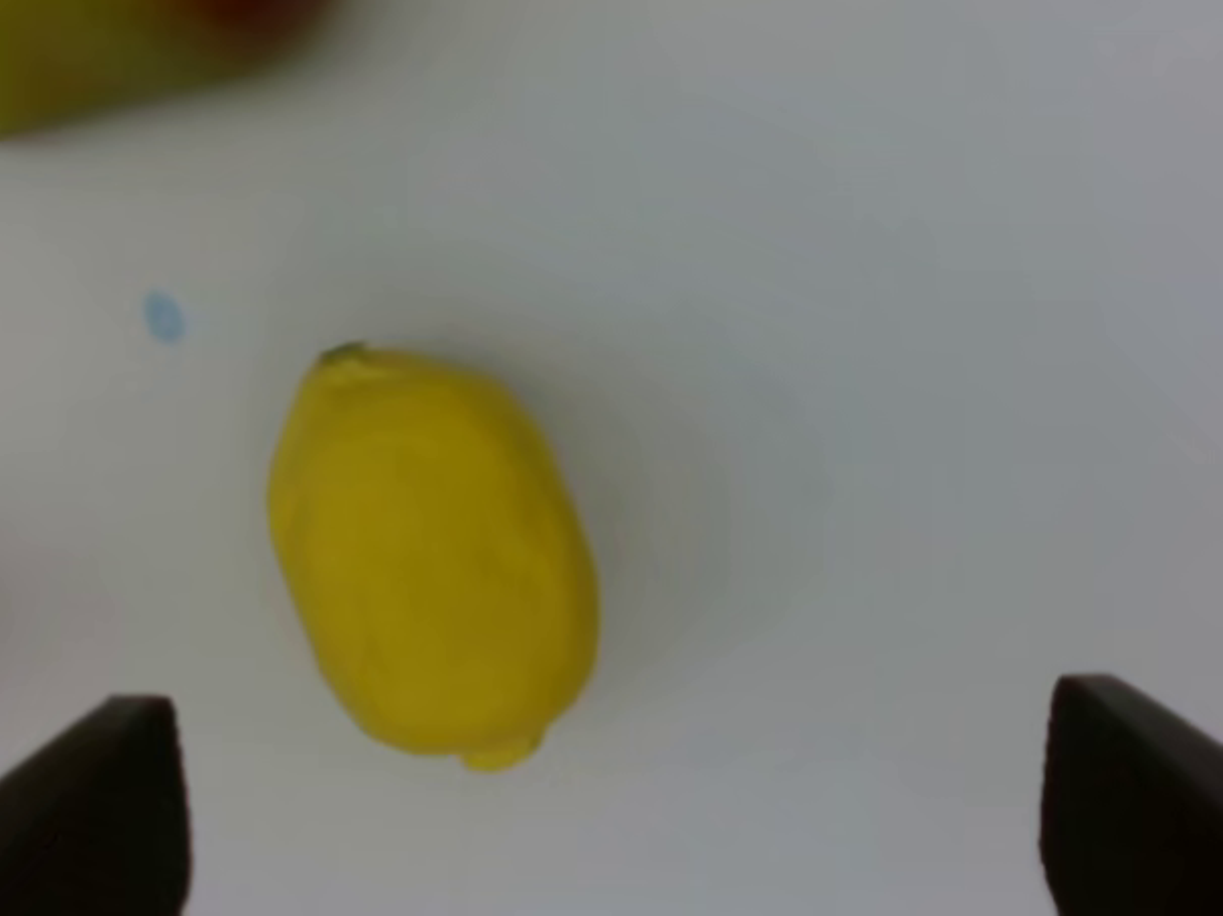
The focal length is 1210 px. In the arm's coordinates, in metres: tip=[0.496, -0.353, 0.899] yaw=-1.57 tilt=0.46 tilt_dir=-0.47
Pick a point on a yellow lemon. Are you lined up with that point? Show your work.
Yellow lemon: pixel (432, 555)
Spot straight below the gripper: (469, 616)
Error right in the picture: about -0.007 m
Error up in the picture: about 0.011 m
Picture right, in the arm's axes = (cos(yaw), sin(yaw)) = (cos(-1.57), sin(-1.57)) = (0.001, -1.000)
Picture up, in the arm's axes = (-sin(yaw), cos(yaw)) = (1.000, 0.001)
Move = error right * picture right + error up * picture up = -0.007 * (0.001, -1.000) + 0.011 * (1.000, 0.001) = (0.011, 0.007) m
Goal = tip + move = (0.496, -0.353) + (0.011, 0.007) = (0.507, -0.346) m
Distance to move = sqrt(0.011^2 + 0.007^2) = 0.013 m
Lined up (within 0.02 m)? 0.013 < 0.02, so yes
